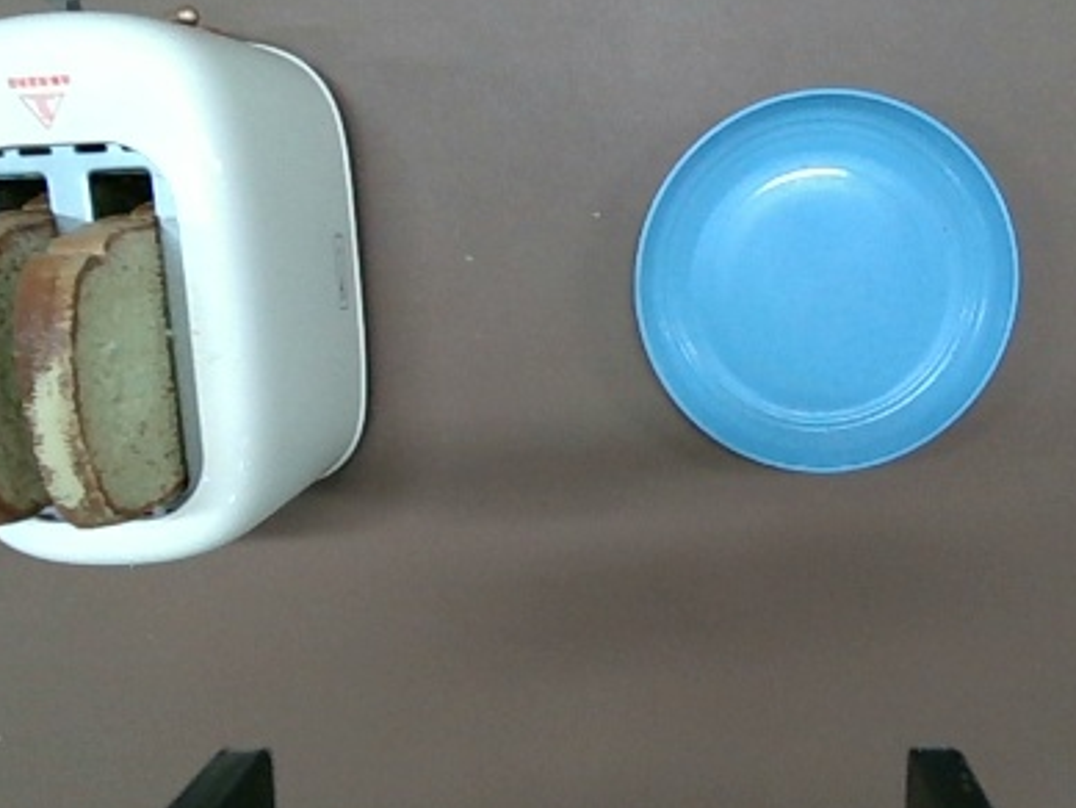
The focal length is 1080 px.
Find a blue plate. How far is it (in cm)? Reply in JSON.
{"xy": [828, 278], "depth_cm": 57.1}
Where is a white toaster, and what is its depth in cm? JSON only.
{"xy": [255, 244], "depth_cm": 43.3}
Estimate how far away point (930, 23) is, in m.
0.554
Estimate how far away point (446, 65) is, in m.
0.560
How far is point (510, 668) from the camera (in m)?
0.615
